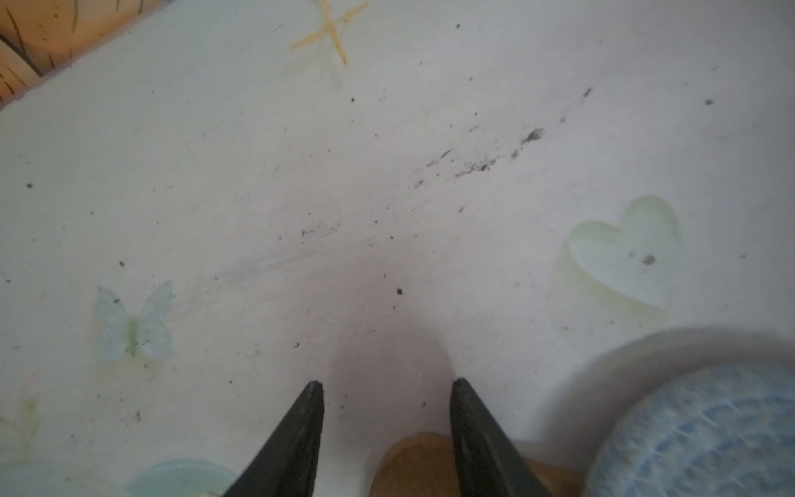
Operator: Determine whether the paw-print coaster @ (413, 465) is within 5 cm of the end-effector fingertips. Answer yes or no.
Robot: yes
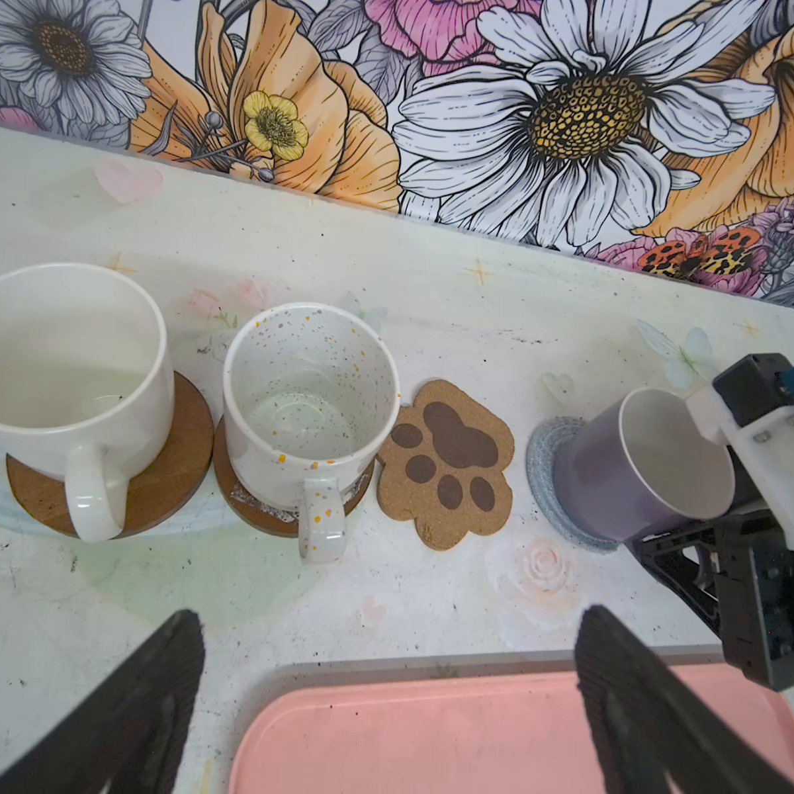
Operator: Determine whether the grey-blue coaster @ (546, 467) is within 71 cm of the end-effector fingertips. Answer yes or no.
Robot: yes
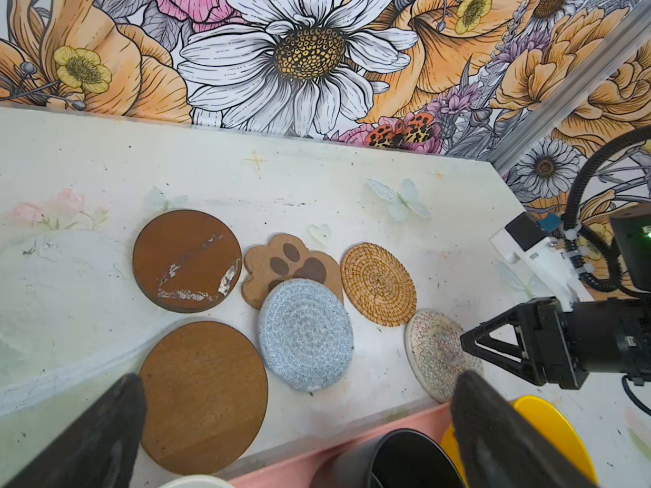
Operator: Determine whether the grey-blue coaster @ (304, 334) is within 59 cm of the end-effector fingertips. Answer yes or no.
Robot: yes
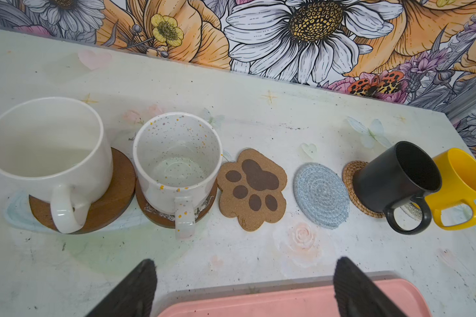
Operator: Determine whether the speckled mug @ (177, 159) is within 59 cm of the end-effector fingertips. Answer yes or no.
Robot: yes
